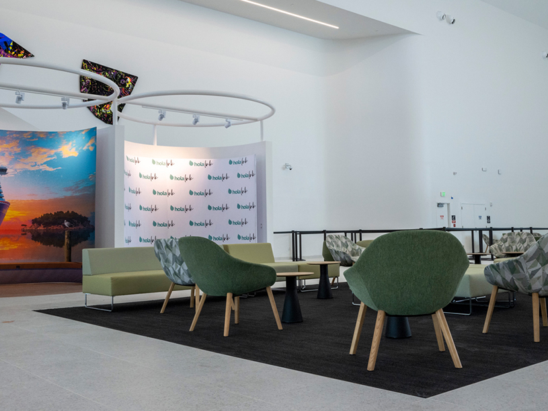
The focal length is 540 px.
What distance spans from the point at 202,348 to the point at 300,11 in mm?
11779

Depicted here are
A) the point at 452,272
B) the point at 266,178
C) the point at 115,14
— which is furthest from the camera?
the point at 115,14

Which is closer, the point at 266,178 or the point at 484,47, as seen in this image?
the point at 266,178

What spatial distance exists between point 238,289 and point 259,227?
562 cm

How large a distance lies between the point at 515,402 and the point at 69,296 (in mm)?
6014

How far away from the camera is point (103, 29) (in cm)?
1200

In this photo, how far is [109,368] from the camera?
9.31ft

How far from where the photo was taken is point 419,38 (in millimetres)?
14305

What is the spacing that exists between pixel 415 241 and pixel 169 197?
24.0 ft

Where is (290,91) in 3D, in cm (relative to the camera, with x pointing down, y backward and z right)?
(-312, -1461, 45)

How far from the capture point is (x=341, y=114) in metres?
15.2

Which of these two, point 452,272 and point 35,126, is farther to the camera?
point 35,126

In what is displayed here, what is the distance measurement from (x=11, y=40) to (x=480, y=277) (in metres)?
10.1

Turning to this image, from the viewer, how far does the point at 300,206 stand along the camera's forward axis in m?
14.6

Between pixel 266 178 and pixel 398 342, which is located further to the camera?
pixel 266 178

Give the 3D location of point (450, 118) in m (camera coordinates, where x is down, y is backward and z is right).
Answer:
(-2.46, -14.87, 4.99)

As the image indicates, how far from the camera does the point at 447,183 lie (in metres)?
14.6

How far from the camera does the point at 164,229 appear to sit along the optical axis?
9.52 metres

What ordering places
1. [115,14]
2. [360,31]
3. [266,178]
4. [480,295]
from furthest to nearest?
[360,31]
[115,14]
[266,178]
[480,295]

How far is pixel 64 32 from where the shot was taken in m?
11.5

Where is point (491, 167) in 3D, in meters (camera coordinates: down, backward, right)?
(-1.14, -15.91, 6.57)

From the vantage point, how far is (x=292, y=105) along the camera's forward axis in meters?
14.6

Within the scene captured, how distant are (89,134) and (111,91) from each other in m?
4.02
